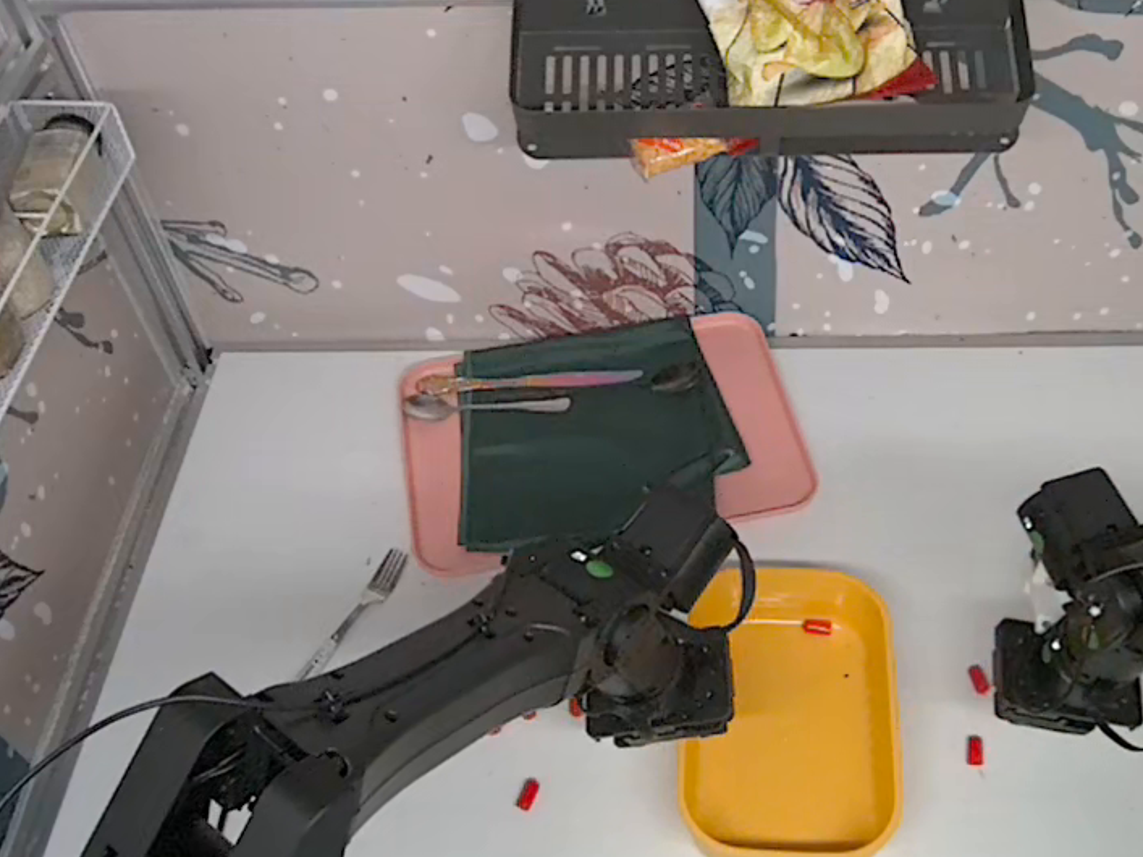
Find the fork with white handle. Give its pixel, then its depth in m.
(383, 581), 1.052 m
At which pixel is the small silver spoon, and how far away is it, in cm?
(424, 405), 116.3 cm
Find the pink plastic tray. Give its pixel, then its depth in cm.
(776, 474), 111.1 cm
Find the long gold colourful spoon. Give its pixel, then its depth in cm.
(435, 379), 120.4 cm
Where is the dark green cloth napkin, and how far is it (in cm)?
(519, 471), 112.2 cm
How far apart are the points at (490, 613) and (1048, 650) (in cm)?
40.3
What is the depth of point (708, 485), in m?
1.102
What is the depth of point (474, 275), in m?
1.223
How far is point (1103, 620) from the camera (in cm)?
68.8
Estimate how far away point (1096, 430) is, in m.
1.159
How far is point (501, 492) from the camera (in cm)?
110.8
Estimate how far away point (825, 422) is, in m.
1.169
